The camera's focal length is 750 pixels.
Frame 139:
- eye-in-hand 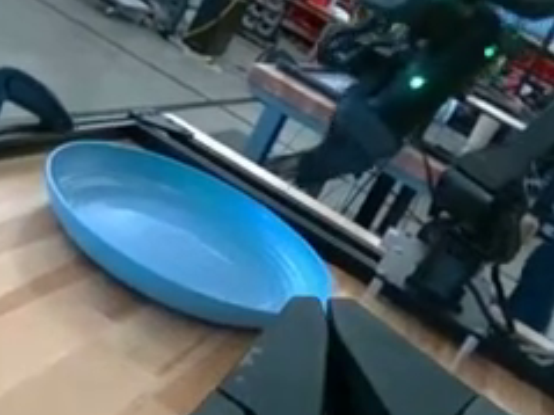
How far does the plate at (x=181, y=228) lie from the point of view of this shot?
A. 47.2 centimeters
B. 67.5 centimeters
B.

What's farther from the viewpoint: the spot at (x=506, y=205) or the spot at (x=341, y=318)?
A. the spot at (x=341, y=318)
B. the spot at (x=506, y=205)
B.

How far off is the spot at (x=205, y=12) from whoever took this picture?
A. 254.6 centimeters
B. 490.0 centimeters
B.

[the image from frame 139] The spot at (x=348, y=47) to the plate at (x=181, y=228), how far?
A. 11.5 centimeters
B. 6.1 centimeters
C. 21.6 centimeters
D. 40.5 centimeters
C.

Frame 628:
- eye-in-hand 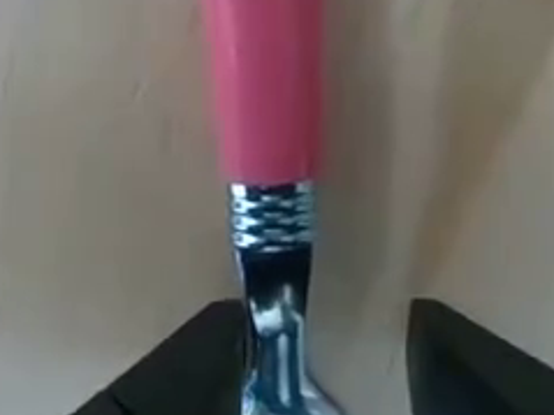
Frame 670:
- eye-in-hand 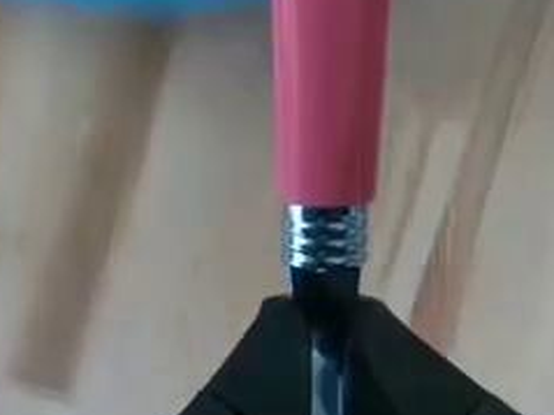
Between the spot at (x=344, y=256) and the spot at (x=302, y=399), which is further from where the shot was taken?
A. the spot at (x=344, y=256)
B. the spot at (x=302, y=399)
A.

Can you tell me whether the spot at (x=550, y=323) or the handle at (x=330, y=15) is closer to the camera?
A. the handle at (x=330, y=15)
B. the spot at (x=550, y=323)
A.

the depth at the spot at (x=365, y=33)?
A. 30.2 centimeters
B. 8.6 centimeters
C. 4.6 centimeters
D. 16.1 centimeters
B.

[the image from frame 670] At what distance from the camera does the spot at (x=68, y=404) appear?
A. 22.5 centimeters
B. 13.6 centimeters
A.

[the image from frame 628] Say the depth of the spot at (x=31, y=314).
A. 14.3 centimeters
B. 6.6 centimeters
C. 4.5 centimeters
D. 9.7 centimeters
D.

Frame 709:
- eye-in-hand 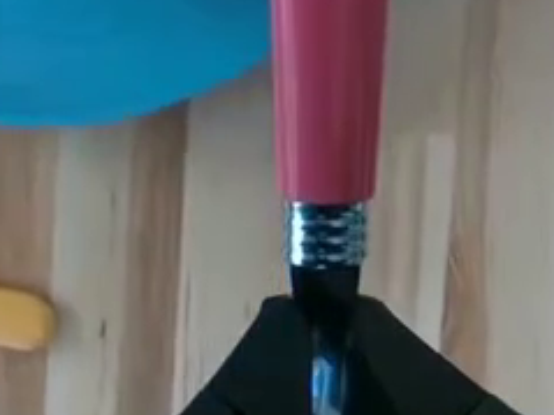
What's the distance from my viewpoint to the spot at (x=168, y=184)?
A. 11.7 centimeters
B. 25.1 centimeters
B.

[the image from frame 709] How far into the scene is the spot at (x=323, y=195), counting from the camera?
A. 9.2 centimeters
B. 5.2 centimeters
A.

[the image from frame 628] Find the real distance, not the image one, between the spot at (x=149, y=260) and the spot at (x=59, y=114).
2.2 centimeters

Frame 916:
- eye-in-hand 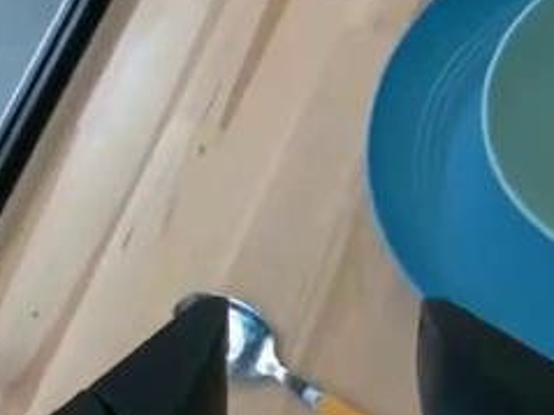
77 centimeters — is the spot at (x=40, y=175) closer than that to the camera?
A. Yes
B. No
A.

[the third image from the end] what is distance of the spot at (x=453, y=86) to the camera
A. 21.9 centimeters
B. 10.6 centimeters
A.

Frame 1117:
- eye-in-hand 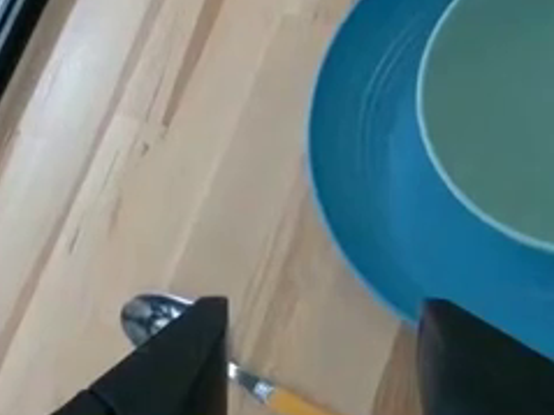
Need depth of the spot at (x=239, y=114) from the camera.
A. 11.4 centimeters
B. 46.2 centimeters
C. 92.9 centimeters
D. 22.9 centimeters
B.

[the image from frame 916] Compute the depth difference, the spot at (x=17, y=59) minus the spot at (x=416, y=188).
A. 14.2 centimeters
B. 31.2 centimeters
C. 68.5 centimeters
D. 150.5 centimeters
D.

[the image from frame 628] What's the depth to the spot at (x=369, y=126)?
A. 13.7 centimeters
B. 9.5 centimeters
B.

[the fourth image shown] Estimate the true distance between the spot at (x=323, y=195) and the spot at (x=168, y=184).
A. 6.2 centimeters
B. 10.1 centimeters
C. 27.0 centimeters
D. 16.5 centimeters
D.

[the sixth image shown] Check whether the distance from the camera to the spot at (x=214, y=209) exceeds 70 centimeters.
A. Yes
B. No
B.

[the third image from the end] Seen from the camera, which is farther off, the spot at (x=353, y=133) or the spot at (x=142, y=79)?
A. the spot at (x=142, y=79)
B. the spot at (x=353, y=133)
A.

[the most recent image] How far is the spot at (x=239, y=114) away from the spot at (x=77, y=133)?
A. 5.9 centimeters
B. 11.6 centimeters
B.

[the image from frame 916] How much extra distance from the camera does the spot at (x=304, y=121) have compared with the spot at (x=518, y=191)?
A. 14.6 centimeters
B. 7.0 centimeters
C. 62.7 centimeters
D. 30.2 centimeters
A.

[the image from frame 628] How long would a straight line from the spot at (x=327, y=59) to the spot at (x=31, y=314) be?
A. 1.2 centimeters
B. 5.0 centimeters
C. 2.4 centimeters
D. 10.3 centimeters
B.

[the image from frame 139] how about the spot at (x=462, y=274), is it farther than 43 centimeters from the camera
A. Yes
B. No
A.

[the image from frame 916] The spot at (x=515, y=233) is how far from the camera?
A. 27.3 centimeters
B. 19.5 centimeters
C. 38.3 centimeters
C.

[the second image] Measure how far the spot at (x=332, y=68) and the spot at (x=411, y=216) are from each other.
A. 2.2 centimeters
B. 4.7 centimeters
A.

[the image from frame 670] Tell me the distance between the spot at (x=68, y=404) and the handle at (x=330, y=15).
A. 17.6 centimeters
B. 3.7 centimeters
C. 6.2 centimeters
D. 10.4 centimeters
A.

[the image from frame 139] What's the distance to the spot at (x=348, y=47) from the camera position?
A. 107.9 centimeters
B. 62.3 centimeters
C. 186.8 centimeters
B.

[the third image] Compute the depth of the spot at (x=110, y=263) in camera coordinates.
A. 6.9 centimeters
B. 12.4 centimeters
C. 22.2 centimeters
C.

